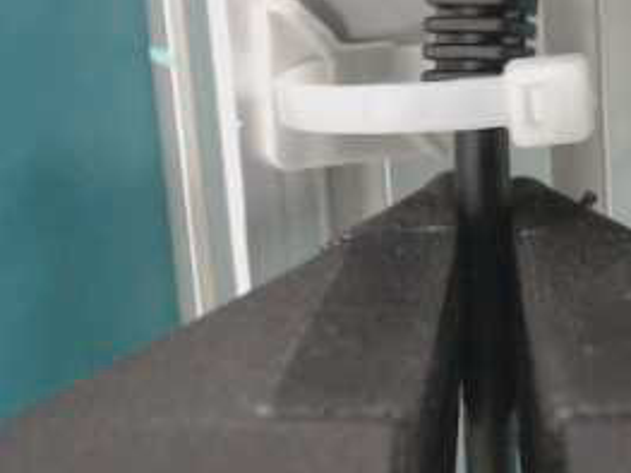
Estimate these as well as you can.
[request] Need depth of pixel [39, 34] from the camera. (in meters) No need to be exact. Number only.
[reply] 0.19
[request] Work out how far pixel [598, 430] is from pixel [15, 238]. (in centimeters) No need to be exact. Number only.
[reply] 12
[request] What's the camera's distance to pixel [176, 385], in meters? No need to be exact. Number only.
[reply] 0.10
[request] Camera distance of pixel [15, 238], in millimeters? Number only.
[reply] 195
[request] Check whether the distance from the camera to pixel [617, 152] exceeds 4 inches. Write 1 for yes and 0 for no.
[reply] 1
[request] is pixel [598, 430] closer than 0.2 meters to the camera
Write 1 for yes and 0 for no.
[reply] 1
